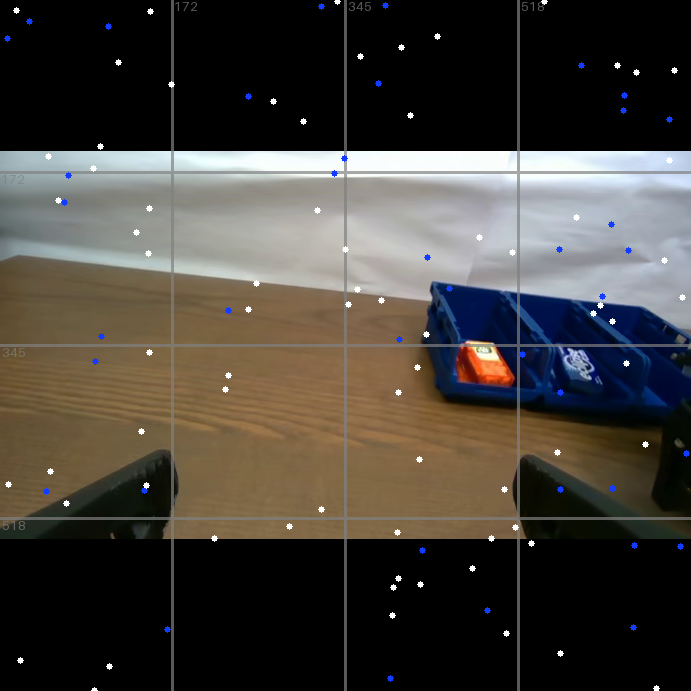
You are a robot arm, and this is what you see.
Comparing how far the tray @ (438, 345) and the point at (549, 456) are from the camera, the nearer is the point at (549, 456).
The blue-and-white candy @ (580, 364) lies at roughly 0.384 m from the camera.
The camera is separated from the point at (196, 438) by 0.306 m.
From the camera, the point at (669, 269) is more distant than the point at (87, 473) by 0.336 m.
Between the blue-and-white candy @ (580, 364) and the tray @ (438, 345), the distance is 0.153 m.
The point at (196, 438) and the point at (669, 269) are 0.791 m apart.
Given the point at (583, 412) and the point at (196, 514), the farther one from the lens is the point at (583, 412).
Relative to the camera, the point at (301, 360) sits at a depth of 0.426 m.
